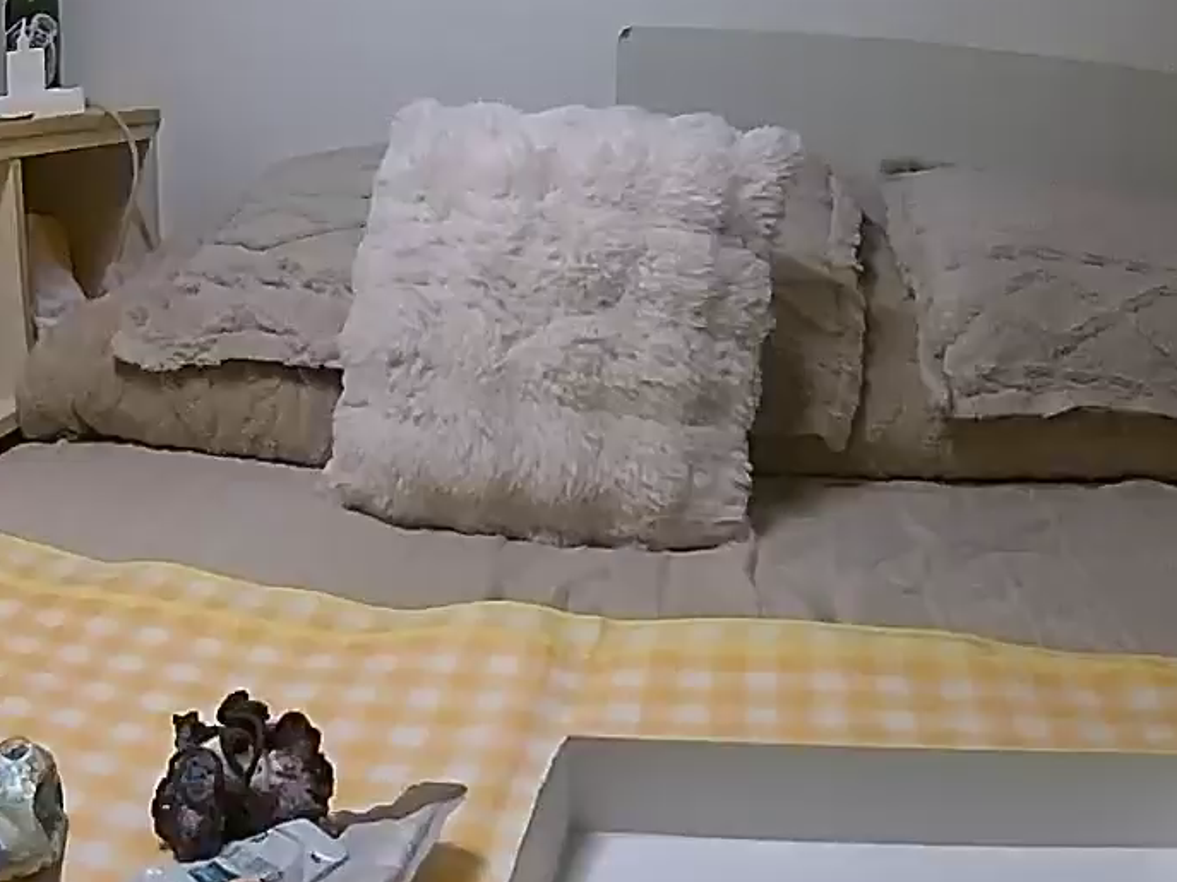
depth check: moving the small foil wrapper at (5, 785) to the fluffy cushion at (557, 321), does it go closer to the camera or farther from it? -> Farther
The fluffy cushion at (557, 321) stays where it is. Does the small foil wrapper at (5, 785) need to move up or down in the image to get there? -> Up
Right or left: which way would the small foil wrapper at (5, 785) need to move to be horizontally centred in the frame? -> Right
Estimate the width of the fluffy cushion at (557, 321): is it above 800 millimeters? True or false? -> False
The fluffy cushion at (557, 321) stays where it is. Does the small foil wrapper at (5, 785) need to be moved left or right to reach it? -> Right
